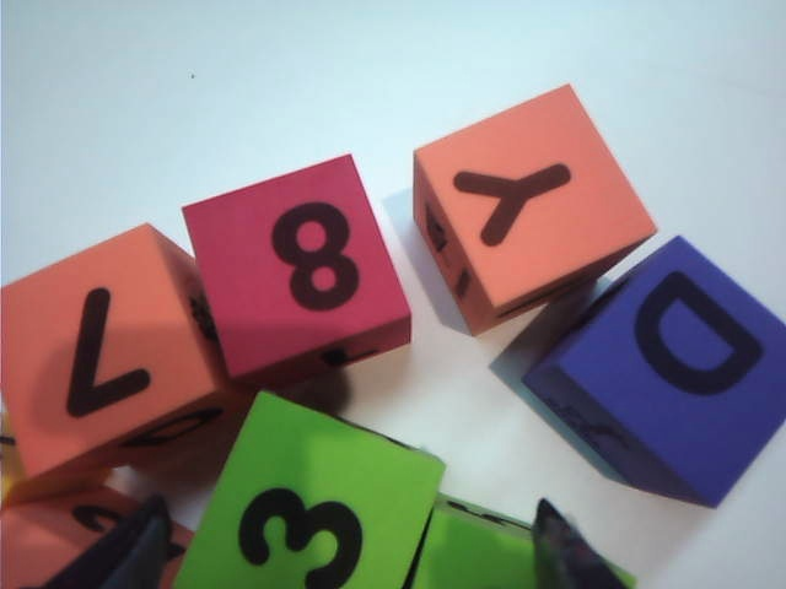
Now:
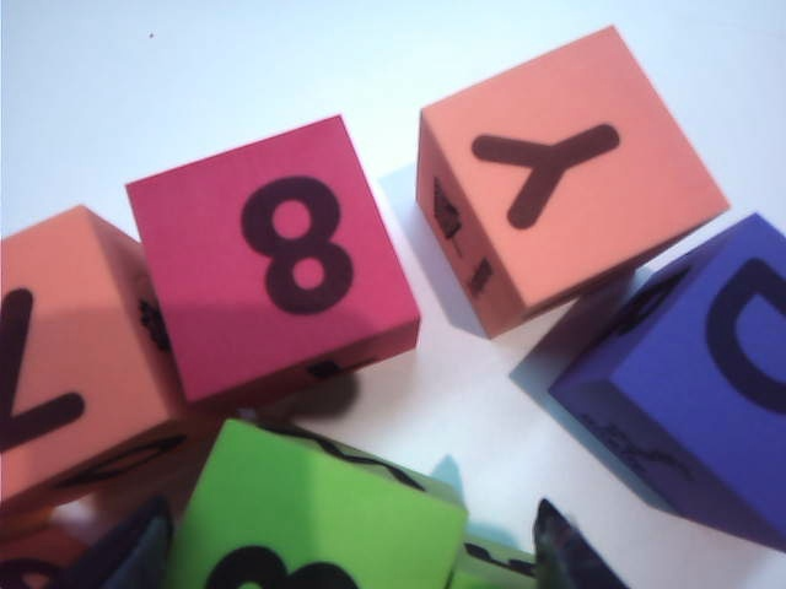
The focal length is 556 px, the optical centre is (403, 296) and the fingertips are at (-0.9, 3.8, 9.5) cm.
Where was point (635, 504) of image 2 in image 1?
[593, 475]
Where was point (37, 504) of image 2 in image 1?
[105, 460]
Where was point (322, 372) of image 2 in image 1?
[334, 360]
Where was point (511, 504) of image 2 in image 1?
[489, 473]
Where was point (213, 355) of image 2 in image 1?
[249, 341]
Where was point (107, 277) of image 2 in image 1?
[167, 280]
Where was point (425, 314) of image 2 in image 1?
[416, 313]
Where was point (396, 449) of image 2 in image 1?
[394, 427]
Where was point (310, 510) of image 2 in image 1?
[322, 461]
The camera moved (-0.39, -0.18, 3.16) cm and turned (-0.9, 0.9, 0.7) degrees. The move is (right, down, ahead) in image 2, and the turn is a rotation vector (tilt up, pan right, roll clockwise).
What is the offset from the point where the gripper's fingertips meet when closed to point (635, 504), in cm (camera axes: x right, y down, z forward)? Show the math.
Same point in image 1: (593, 475)
Lens distortion: small
With the camera's turn undone = (593, 475) rotated by (0.9, -0.9, -0.7) degrees = (584, 462)
Shift in x = 584 - 635 = -51 px
Pixels from centre = 584 - 403 = 181 px
Depth = (focal length * move right - pixels from centre * move ahead) / shift = (556 * (-0.39) - 181 * 3.16) / (-51) = (-216.84 - 571.96) / (-51) = -788.8 / (-51) = 15.5 cm
Right of the camera = (x - centre x) * depth / focal length = (635 - 403) * 15.5 / 556 = 6.5 cm
Down from the camera = (y - centre y) * depth / focal length = (504 - 296) * 15.5 / 556 = 5.8 cm
Offset = (right, down, depth) - fingertips = (6.5, 5.8, 15.5) - (-0.9, 3.8, 9.5) = (7.4, 2.0, 6.0) cm
Between the fingers? no
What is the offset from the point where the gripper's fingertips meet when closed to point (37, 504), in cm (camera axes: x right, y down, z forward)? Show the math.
Same point in image 1: (105, 460)
Lens distortion: small
With the camera's turn undone = (105, 460) rotated by (0.9, -0.9, -0.7) degrees = (97, 456)
Shift in x = 97 - 37 = 60 px
Pixels from centre = 97 - 403 = -306 px
Depth = (focal length * move right - pixels from centre * move ahead) / shift = (556 * (-0.39) - (-306) * 3.16) / 60 = (-216.84 - (-966.96)) / 60 = 750.12 / 60 = 12.5 cm
Right of the camera = (x - centre x) * depth / focal length = (37 - 403) * 12.5 / 556 = -8.2 cm
Down from the camera = (y - centre y) * depth / focal length = (504 - 296) * 12.5 / 556 = 4.7 cm
Offset = (right, down, depth) - fingertips = (-8.2, 4.7, 12.5) - (-0.9, 3.8, 9.5) = (-7.3, 0.9, 3.0) cm
Between the fingers? no
